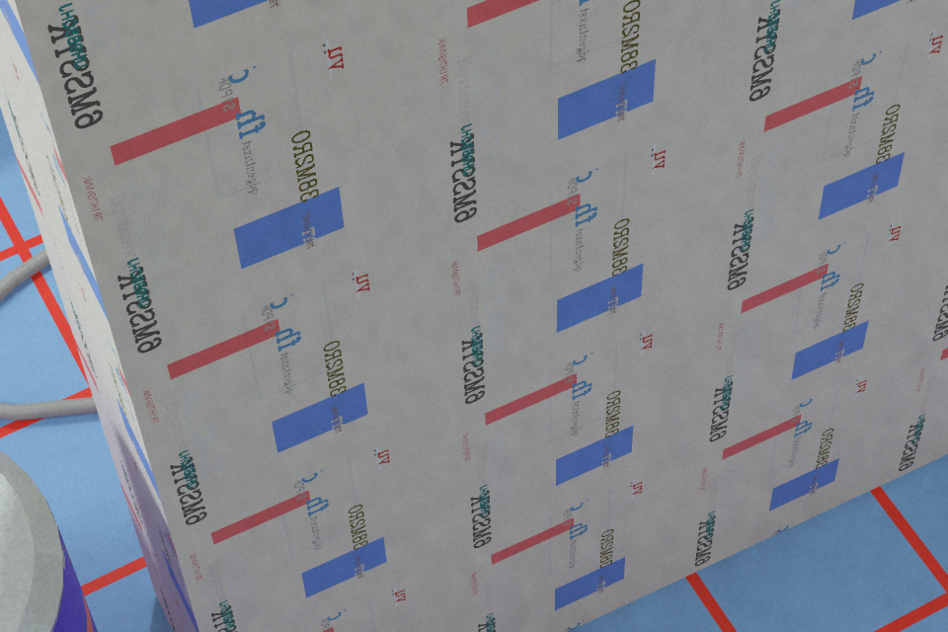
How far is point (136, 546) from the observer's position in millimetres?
499

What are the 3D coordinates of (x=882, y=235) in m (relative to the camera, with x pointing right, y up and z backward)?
(0.077, 0.015, -0.411)

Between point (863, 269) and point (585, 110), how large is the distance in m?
0.102

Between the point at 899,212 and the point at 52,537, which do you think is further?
the point at 899,212

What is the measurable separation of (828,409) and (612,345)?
0.264 feet

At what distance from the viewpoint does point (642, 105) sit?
34.3cm

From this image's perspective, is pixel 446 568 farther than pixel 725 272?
Yes

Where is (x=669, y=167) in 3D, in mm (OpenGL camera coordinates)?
(32, 24, -360)

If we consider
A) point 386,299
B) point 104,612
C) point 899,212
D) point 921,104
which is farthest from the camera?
point 104,612

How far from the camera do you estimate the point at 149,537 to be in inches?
17.01

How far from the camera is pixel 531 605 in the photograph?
18.27 inches

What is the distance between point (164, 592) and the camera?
0.459 m

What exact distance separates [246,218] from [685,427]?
5.60 inches

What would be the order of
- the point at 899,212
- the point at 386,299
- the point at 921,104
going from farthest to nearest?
the point at 899,212 > the point at 921,104 > the point at 386,299

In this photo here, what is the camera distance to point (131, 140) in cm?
29.4

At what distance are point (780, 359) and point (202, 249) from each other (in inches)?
5.94

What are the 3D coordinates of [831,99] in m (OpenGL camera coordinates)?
(0.060, 0.036, -0.367)

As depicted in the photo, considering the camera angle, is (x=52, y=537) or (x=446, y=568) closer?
(x=52, y=537)

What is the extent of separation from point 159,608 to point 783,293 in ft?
0.545

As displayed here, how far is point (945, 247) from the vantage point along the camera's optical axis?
42.7 cm

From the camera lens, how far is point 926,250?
424 mm

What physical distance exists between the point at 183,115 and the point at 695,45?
86 mm

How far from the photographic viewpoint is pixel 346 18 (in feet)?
0.970
